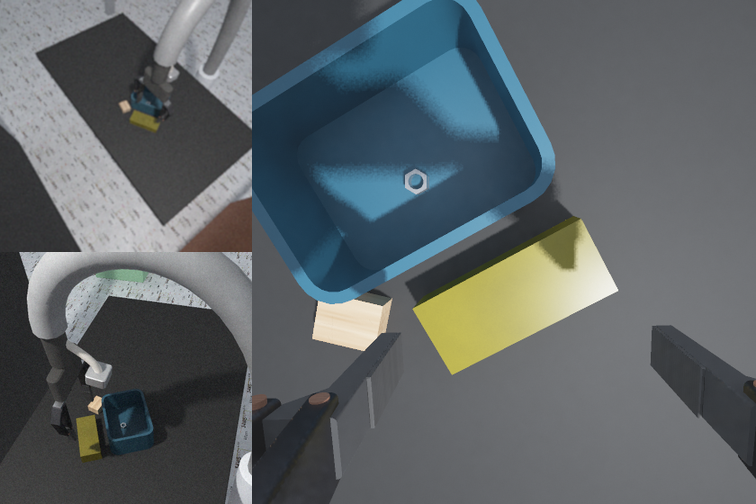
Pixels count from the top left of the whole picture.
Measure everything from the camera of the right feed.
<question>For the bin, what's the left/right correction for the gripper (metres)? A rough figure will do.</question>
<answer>Left by 0.08 m</answer>
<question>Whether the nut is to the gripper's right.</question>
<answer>No</answer>
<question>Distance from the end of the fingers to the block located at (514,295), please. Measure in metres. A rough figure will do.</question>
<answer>0.07 m</answer>
